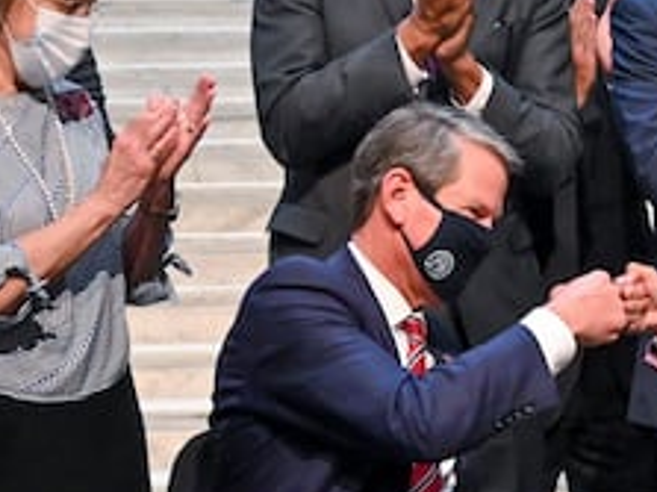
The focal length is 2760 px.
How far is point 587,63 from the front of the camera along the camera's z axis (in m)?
5.08

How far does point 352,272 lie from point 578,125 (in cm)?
91

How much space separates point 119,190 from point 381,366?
652 millimetres

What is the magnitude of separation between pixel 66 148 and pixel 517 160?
0.83 meters

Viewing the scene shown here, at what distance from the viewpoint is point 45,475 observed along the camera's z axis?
4369mm

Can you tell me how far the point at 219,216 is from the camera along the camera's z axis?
8.18 metres

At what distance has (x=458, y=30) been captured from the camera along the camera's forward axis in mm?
4351

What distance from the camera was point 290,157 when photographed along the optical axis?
4.56m

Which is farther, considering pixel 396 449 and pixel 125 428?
pixel 125 428

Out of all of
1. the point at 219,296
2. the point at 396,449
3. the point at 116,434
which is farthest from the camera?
the point at 219,296

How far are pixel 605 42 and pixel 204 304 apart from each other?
106 inches

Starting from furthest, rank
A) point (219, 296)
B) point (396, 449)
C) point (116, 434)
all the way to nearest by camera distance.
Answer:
1. point (219, 296)
2. point (116, 434)
3. point (396, 449)

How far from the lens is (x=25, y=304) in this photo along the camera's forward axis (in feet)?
14.1

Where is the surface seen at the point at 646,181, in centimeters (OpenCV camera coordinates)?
(53, -11, 455)

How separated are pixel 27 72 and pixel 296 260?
2.33 feet

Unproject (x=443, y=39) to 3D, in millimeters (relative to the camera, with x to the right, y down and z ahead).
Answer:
(181, -326, 4361)

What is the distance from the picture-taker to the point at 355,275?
13.0ft

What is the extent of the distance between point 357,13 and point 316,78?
243 millimetres

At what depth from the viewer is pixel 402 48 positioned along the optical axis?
14.3ft

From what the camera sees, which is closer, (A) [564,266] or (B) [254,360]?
(B) [254,360]

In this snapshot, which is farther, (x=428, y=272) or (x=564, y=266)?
(x=564, y=266)

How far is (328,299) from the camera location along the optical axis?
12.7 feet

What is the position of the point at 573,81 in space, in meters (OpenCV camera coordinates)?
(0.43, -0.29, 4.82)
